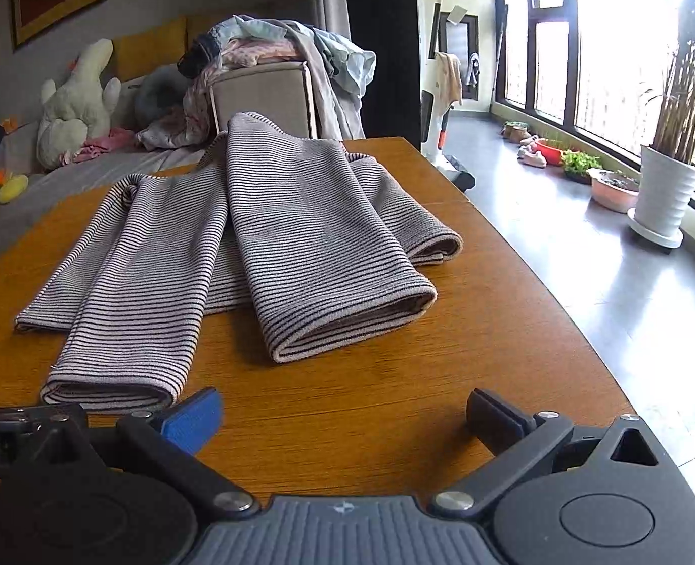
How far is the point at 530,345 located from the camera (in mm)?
180

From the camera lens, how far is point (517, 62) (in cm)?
297.1

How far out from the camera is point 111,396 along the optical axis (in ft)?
0.502

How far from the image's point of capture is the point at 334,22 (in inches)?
41.38

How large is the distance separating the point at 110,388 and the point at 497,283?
0.757 feet

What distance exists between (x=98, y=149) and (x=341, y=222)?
1.413 meters

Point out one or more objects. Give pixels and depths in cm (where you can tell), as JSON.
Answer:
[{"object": "white plant pot", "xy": [665, 196]}, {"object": "table", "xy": [490, 284], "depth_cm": 22.7}]

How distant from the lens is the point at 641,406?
0.715m

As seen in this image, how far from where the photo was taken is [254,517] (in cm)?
5.1

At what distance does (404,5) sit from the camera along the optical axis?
3.611ft

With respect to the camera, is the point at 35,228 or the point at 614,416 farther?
the point at 35,228

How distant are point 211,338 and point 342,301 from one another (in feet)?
0.264

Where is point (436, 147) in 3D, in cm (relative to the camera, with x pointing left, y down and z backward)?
(-43.5, -66.3, -172.4)

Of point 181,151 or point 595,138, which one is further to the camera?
point 595,138

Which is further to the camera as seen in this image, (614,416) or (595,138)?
(595,138)

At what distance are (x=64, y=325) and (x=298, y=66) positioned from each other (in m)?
0.806

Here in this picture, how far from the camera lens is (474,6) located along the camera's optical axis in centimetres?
296.5

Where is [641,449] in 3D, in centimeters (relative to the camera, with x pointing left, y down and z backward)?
(-7.2, 3.9, -6.3)
